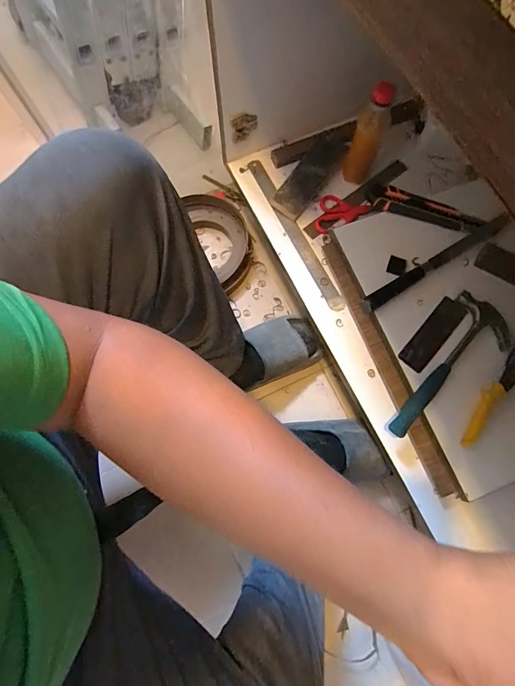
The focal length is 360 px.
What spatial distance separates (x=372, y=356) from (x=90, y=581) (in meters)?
0.466

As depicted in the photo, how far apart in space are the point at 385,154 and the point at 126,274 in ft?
2.013

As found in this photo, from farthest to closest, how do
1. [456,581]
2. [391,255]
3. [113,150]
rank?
[391,255] → [113,150] → [456,581]

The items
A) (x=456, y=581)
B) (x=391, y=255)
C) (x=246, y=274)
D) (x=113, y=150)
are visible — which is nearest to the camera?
(x=456, y=581)

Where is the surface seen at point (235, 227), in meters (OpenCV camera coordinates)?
(-0.048, -0.253, 0.790)

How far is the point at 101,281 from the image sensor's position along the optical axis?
0.338m

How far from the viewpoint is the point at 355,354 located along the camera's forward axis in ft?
2.014

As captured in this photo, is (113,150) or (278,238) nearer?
(113,150)

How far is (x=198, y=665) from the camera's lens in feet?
1.328

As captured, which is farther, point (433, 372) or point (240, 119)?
point (240, 119)

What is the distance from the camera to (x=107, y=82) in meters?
0.853

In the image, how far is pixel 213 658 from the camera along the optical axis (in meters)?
0.411

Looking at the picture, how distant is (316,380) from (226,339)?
0.881 ft

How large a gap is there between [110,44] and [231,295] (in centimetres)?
60.5

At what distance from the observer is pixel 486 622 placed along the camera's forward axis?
0.484 feet

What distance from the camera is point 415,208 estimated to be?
24.33 inches

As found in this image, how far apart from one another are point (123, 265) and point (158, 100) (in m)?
0.805

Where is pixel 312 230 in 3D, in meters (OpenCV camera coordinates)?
(0.102, -0.208, 0.669)

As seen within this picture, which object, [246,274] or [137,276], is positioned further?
[246,274]

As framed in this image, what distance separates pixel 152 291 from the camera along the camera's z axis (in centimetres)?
38.3

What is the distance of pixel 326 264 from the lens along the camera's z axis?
646 millimetres

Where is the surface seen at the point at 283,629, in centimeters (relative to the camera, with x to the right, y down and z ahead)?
(3.1, 34.6, 43.6)

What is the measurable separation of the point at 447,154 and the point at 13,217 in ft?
2.394
